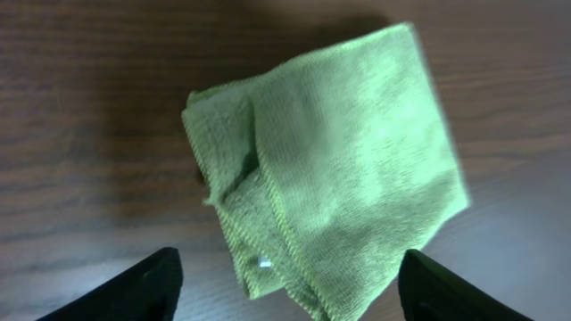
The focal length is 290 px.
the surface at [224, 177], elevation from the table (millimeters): 28
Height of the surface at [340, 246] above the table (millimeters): 40
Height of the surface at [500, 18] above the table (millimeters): 0
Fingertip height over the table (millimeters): 74
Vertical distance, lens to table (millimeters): 161
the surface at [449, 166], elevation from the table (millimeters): 40
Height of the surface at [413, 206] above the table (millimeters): 41
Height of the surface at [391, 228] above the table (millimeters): 42
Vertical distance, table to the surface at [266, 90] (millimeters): 33
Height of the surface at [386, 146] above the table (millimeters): 38
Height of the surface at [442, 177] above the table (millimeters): 40
